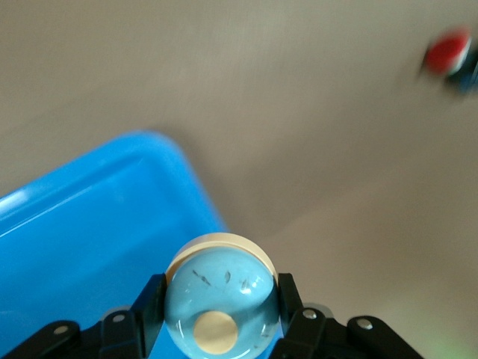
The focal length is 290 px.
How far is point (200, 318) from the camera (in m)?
0.125
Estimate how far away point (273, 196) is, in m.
0.288
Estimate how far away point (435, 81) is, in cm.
32.1
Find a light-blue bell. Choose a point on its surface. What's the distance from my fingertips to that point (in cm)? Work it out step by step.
Where the fingertips would meet: pixel (221, 286), depth ≈ 16.4 cm
Light-blue bell: pixel (222, 300), depth ≈ 12.7 cm
Ahead = object depth - fingertip depth = 12.7 - 16.4 = -3.7 cm
Right of the fingertips ≈ 0.3 cm
Down from the fingertips ≈ -0.7 cm
Straight-line distance = sqrt(ahead^2 + right^2 + down^2) = sqrt((-3.7)^2 + 0.3^2 + (-0.7)^2) = 3.8 cm
